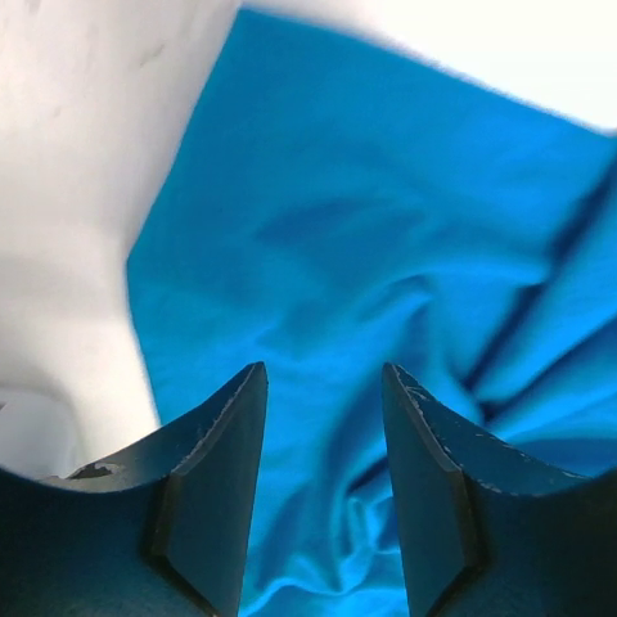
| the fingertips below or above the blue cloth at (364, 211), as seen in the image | below |
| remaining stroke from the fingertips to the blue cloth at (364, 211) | 4.0 centimeters |
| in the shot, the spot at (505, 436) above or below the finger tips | below |
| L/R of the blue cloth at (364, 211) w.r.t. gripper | right |
